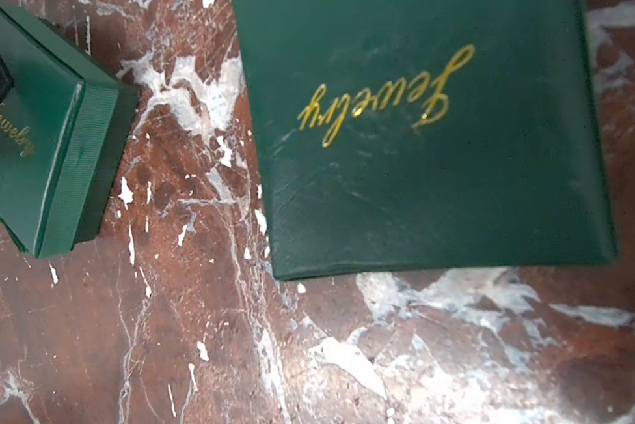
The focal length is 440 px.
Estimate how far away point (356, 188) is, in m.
0.115
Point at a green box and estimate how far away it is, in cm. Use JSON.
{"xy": [44, 161], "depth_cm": 19.7}
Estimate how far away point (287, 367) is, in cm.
17.9
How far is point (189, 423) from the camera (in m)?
0.214
